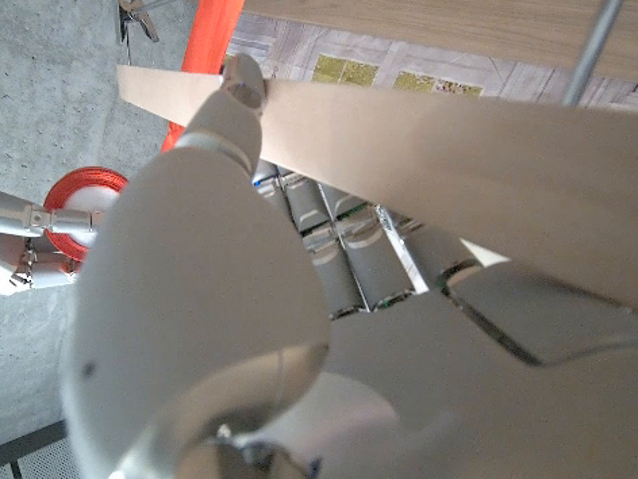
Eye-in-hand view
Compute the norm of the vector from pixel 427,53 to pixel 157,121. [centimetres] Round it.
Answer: 83 centimetres
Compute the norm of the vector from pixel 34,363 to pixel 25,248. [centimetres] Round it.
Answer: 108 centimetres
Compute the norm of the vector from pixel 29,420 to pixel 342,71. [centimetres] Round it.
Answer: 156 centimetres
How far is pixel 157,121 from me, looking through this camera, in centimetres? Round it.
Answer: 96 centimetres
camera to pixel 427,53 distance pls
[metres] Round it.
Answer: 0.56 metres
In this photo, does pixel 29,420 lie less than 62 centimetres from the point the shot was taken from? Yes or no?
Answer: no
